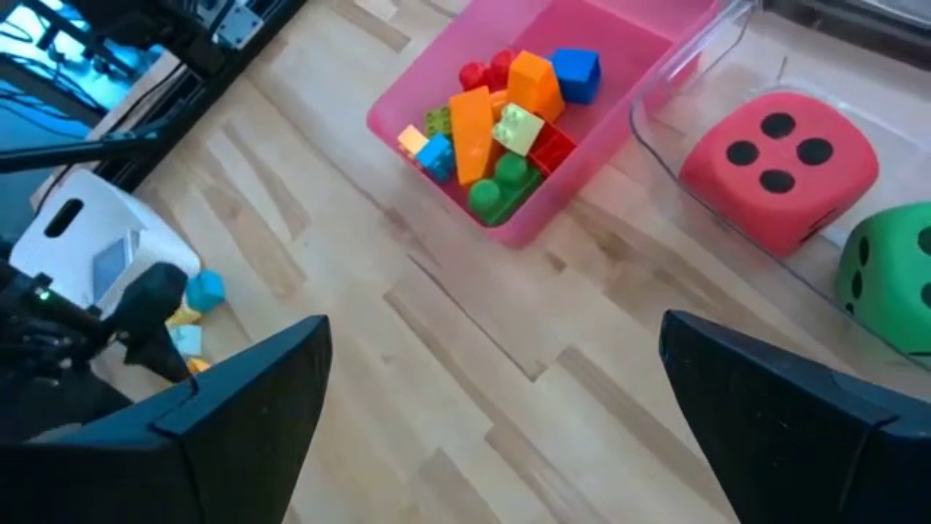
- With a horizontal ruler's zero at the left edge of the photo, which has the larger reading, the red die at <780, 168> or the blue brick at <576, 64>?
- the red die
- Suppose a fan blew on the red die at <780, 168> from the side that faces the centre of the picture. Which way would it get pushed, left or right?
- right
- Someone who gets it wrong says the blue brick at <576, 64> is on which side of the gripper in the camera view, left or right?
- left
